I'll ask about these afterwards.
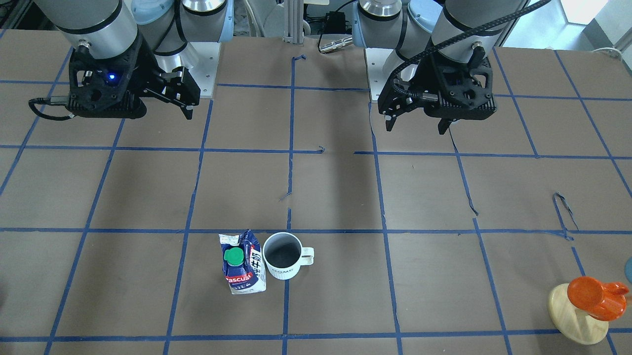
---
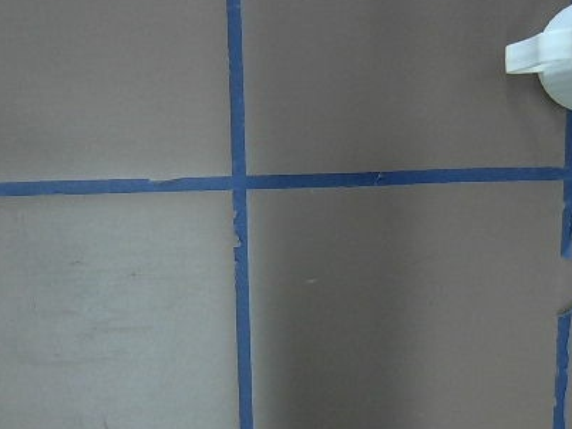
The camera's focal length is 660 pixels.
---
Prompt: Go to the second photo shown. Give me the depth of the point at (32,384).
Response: 48.5 cm.

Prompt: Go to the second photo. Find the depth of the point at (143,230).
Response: 47.6 cm.

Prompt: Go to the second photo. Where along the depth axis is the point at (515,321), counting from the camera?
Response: 49.6 cm.

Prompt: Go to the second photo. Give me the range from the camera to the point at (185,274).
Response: 48.1 cm.

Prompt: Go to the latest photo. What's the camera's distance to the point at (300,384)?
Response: 49.4 cm.

